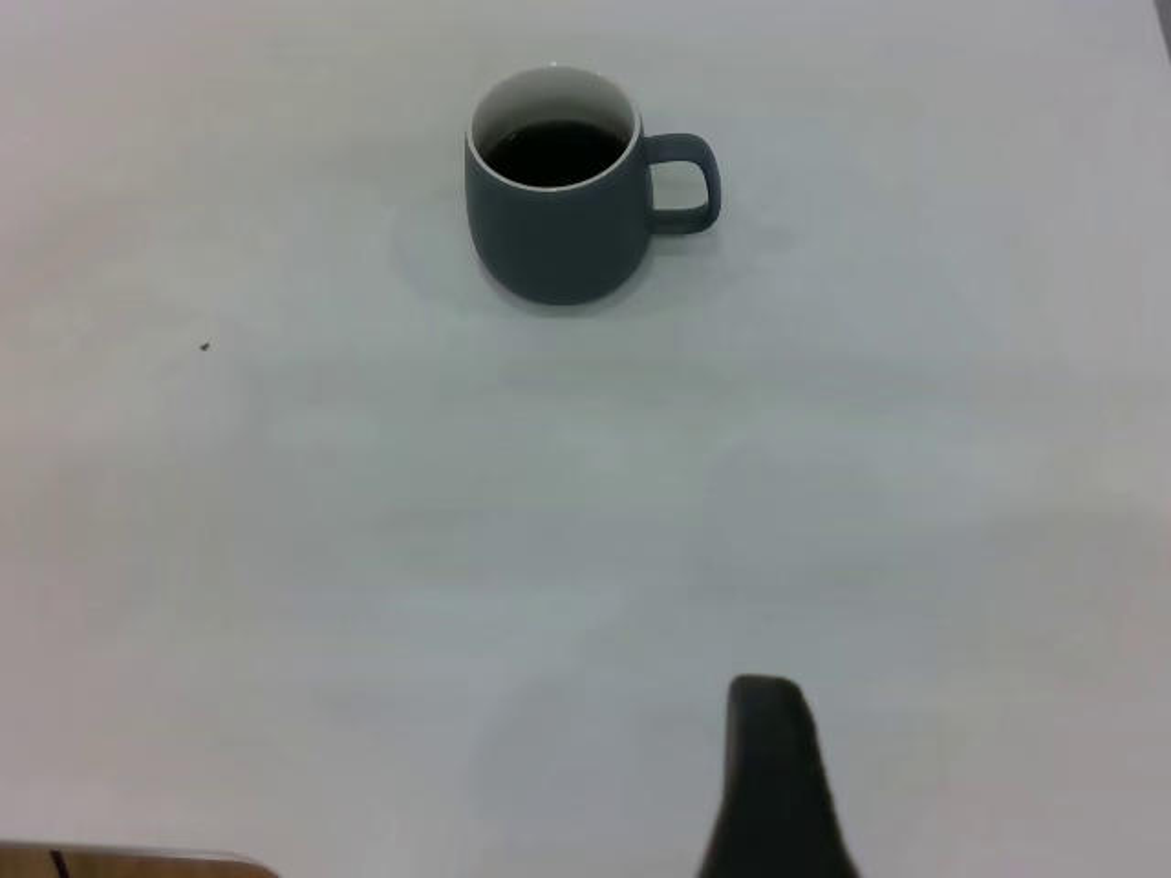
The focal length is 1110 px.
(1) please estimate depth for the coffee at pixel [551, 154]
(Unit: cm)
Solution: ~57 cm
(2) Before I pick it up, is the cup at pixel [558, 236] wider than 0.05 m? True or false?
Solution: true
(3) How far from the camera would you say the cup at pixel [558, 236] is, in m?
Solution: ~0.53 m
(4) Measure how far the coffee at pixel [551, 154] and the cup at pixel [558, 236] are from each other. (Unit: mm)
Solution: ~67 mm
